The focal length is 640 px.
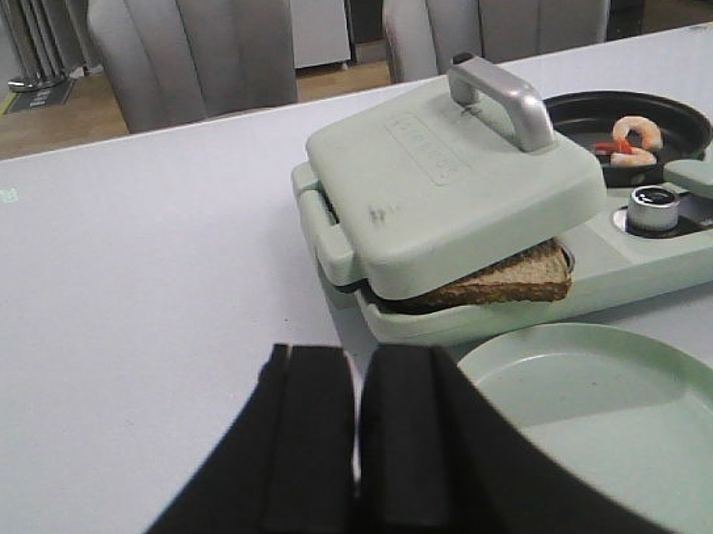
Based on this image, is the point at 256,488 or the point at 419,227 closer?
the point at 256,488

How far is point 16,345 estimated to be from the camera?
1.720ft

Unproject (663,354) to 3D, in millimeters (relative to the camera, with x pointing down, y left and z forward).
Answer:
(56, -195, 412)

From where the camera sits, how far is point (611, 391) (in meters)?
0.410

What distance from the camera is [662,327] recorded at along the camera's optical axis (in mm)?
457

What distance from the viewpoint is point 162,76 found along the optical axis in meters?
1.615

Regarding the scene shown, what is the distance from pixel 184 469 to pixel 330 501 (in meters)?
0.356

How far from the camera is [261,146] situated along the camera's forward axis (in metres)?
0.800

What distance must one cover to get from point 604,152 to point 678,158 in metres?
0.058

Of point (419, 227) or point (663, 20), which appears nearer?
point (419, 227)

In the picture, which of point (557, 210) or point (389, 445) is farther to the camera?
point (557, 210)

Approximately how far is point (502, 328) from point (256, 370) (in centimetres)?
17.6

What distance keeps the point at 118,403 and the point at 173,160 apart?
15.96 inches

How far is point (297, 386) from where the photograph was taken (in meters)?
0.101

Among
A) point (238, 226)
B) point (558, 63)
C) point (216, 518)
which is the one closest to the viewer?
point (216, 518)

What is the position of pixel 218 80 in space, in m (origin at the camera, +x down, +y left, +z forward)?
(-0.494, 0.365, 1.697)

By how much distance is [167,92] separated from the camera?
64.49 inches

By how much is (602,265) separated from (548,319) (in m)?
0.051

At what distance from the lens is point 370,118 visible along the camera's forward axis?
1.834 feet

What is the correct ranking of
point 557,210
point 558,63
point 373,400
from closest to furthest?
1. point 373,400
2. point 557,210
3. point 558,63

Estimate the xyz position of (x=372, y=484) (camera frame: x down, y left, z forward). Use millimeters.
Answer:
(29, -2, 88)

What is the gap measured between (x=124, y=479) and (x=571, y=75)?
0.763 metres

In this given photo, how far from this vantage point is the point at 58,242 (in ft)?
2.149
